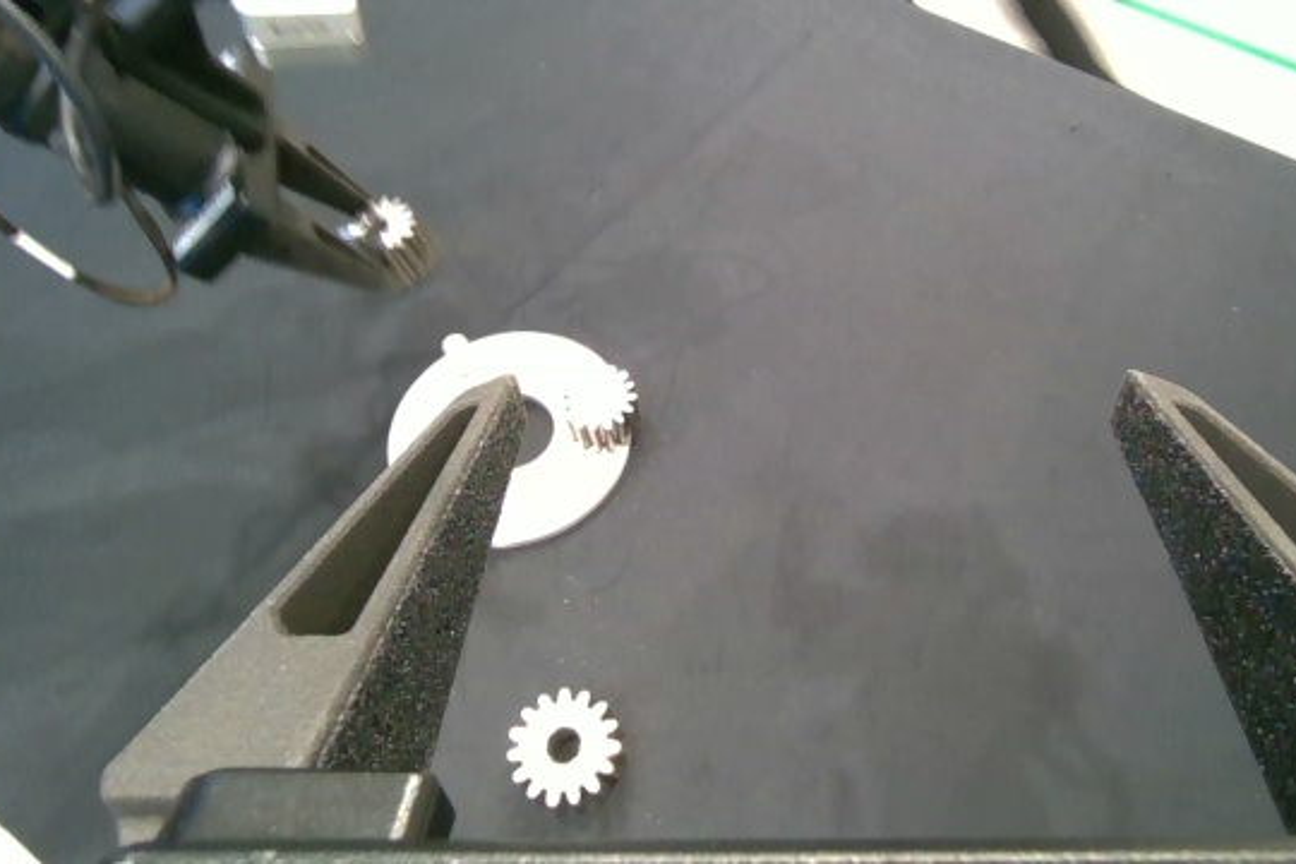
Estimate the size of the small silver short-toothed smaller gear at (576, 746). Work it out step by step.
Real size ~ 5.2 cm
Edges: (507, 753), (619, 742)
Size in the image = sqrt((619 - 507)**2 + (753 - 742)**2) = 113 px
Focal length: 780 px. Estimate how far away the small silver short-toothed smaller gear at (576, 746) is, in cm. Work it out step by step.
Depth = focal length * real size / size in the image = 780 * 5.2 / 113 = 35.9 cm
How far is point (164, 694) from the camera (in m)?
0.385
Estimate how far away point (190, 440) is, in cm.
45.1
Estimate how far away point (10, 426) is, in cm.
45.2
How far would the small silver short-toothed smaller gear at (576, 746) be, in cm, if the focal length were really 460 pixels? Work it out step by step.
Depth = focal length * real size / size in the image = 460 * 5.2 / 113 = 21.2 cm
